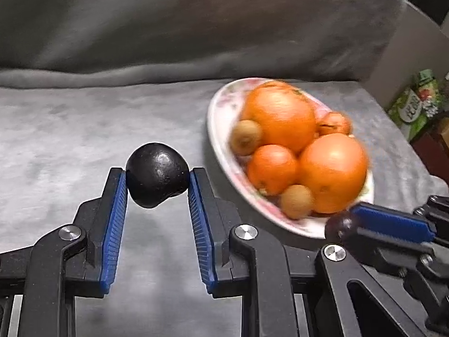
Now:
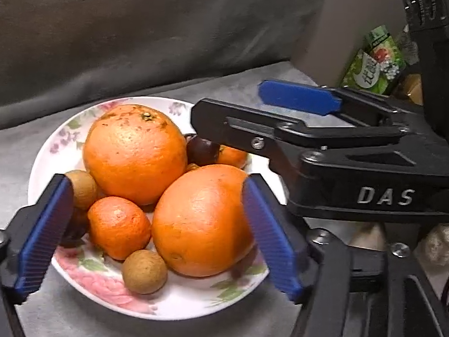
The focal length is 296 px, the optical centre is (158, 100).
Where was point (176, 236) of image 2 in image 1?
[329, 173]
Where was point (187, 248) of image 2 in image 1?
[335, 182]
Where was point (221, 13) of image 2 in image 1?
[327, 30]
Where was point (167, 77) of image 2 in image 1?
[278, 72]
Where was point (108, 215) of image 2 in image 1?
[277, 155]
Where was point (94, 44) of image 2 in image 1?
[244, 31]
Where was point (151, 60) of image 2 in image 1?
[274, 55]
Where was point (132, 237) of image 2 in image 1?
[291, 174]
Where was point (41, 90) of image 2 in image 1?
[191, 57]
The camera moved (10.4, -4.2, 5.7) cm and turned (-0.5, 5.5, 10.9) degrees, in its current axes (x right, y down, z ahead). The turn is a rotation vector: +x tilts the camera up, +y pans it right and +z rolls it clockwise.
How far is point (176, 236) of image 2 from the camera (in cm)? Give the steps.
Match in image 1: (329, 173)
Lens distortion: too large to triangulate
Depth ~ 14.3 cm
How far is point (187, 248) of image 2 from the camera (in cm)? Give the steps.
Match in image 1: (335, 182)
Lens distortion: too large to triangulate
Depth ~ 13.9 cm
